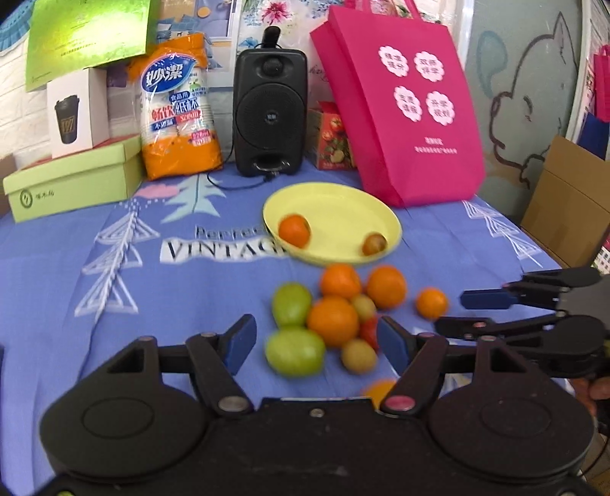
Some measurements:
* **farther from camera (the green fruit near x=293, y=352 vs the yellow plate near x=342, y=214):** yellow plate
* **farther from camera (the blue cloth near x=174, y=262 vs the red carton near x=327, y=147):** red carton
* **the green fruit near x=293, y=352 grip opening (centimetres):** 4.3
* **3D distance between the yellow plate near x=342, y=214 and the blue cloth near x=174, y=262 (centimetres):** 24.4
